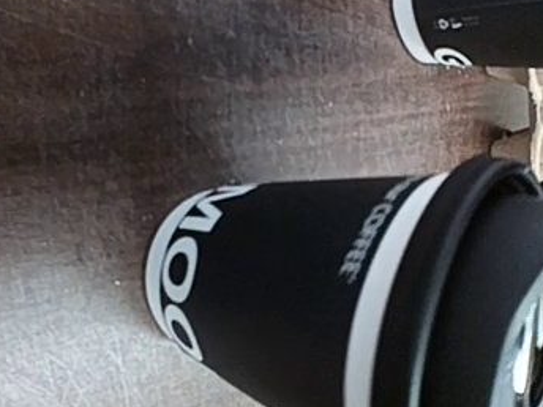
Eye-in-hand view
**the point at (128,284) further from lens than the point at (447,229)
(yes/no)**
Yes.

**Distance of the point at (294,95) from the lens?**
It's roughly 21.7 centimetres from the lens.

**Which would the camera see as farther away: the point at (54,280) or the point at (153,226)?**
Probably the point at (153,226).

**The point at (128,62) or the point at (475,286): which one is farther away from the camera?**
It's the point at (128,62).

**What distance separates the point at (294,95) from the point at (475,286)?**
Around 13.9 centimetres.

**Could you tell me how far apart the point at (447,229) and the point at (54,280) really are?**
Around 11.6 centimetres, point to point.

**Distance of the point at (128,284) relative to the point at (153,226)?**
Somewhere around 2.1 centimetres.

